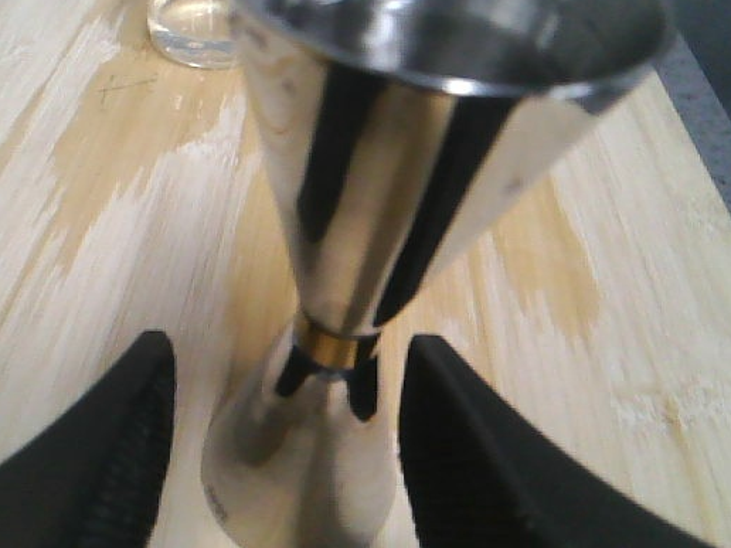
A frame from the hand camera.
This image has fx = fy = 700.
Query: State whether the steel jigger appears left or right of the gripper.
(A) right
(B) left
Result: A
